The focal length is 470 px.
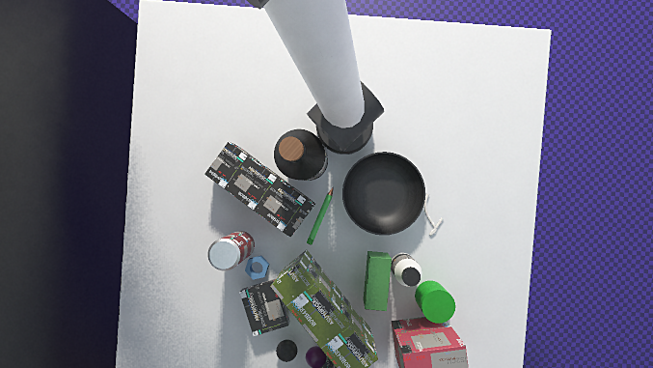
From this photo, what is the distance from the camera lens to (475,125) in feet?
2.915

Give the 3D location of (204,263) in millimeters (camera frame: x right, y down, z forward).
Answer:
(-231, 151, 905)

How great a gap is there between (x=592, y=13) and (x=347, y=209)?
1380mm

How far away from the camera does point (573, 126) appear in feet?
5.489

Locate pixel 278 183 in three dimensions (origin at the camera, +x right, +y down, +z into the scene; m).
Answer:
(-0.085, -0.001, 0.833)

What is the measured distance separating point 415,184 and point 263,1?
652 mm

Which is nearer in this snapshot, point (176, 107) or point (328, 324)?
point (328, 324)

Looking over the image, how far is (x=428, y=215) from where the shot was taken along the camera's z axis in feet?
2.906

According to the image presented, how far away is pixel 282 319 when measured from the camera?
0.871 metres

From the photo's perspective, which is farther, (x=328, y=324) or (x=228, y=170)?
(x=228, y=170)

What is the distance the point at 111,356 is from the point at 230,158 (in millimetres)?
590

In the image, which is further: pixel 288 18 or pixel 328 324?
pixel 328 324

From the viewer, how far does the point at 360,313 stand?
89.5cm

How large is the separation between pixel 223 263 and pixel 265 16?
18.27 inches

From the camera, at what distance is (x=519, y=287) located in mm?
885

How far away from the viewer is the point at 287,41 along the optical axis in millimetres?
387

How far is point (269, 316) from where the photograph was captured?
0.872 metres
